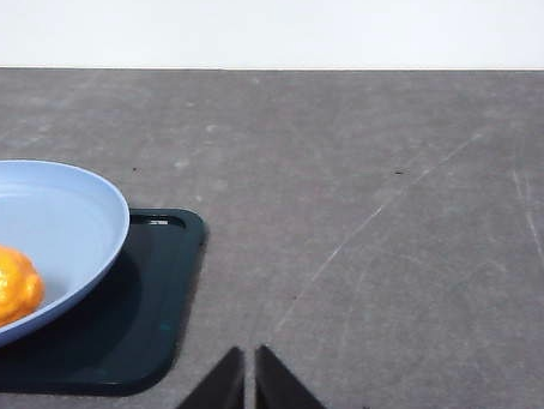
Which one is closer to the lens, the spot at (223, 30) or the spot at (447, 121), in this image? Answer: The spot at (447, 121)
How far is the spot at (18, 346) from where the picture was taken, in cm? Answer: ~27.8 cm
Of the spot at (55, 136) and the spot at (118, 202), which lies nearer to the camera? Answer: The spot at (118, 202)
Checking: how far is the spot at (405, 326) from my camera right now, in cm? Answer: ~30.0 cm
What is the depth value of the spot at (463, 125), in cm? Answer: ~55.6 cm
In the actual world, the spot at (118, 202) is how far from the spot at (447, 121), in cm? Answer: ~36.0 cm
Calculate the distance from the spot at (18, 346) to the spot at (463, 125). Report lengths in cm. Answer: ~45.4 cm
